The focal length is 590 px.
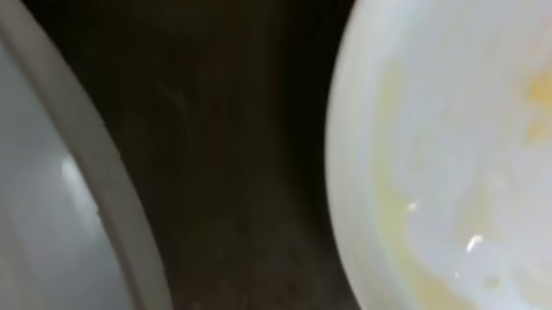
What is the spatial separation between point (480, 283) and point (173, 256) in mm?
88

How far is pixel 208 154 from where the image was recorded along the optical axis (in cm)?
17.4

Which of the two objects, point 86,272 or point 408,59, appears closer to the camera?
point 86,272

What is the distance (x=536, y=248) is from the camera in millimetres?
176

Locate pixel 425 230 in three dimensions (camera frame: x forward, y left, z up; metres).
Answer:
(0.176, -0.041, -0.022)

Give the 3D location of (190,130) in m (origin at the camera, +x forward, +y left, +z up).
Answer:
(0.173, 0.026, 0.007)

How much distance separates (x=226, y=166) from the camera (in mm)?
174

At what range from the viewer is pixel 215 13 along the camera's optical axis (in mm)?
168

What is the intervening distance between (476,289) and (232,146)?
3.16 inches

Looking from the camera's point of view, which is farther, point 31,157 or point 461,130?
point 461,130

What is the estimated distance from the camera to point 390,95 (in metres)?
0.169

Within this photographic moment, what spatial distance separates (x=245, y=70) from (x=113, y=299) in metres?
0.087

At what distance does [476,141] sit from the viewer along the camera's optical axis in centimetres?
17.2

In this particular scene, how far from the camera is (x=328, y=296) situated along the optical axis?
18.0 centimetres

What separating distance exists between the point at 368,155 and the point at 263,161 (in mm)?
29

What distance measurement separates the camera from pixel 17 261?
0.335 ft

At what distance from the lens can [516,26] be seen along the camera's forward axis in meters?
0.168

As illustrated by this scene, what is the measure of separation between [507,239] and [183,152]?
94 mm

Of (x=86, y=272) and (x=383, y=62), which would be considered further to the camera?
(x=383, y=62)

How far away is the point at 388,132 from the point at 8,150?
105 millimetres

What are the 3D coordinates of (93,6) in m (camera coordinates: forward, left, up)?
(0.168, 0.053, 0.043)
